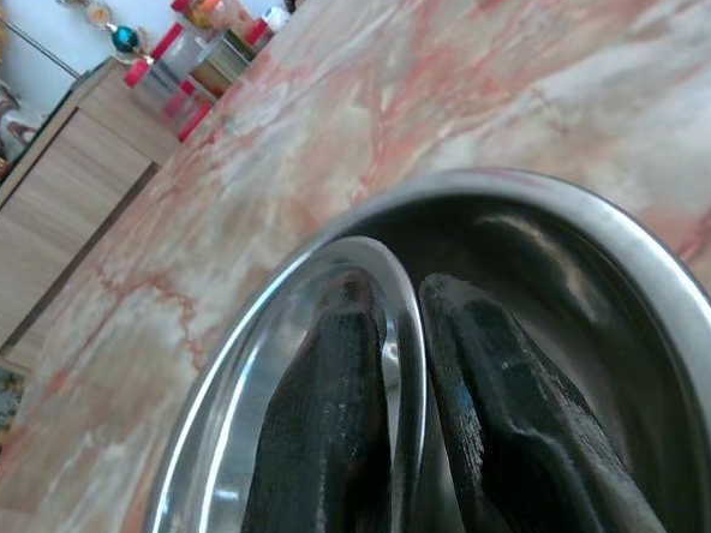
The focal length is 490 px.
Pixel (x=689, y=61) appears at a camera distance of 6.8 inches.
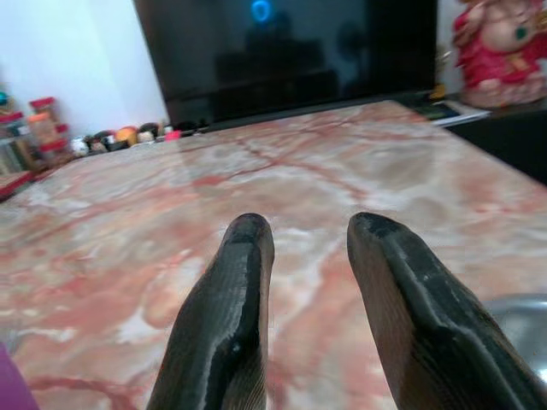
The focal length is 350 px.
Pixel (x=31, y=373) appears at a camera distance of 10.7 inches.
